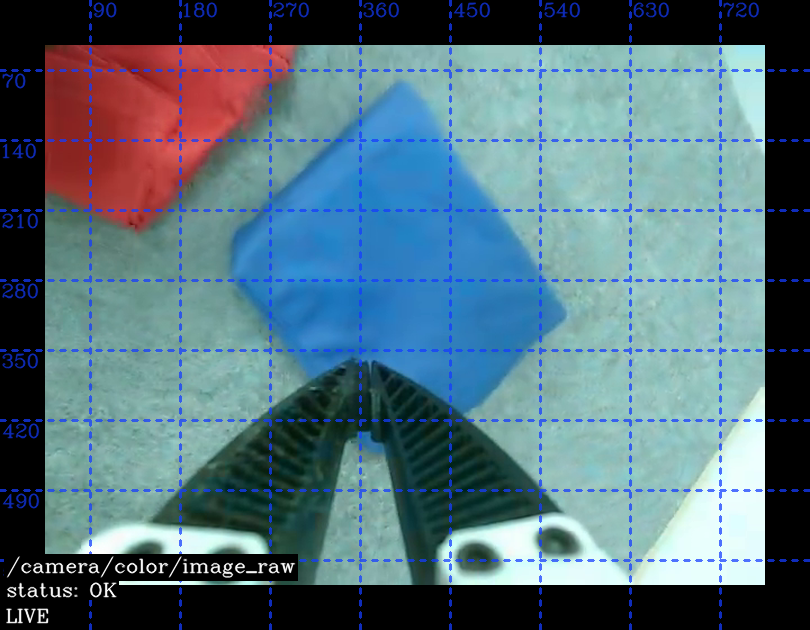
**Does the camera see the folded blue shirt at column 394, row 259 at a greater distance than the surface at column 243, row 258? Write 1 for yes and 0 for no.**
1

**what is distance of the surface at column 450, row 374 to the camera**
0.305 m

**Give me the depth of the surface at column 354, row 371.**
0.131 m

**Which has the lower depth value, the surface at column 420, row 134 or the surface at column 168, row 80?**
the surface at column 168, row 80

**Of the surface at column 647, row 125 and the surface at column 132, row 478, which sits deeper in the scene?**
the surface at column 647, row 125

